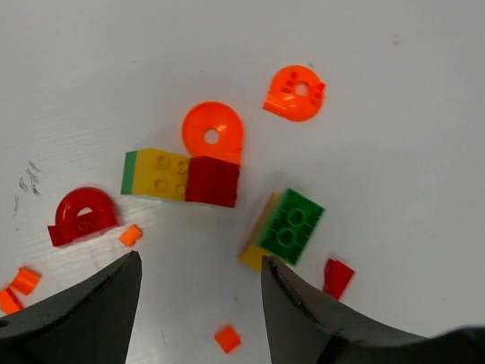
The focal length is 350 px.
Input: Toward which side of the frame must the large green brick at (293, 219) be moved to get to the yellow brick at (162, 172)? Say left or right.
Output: left
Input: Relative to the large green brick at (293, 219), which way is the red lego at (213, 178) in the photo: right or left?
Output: left
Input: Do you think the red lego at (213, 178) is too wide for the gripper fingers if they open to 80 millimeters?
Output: no
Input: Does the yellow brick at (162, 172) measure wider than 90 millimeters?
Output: no
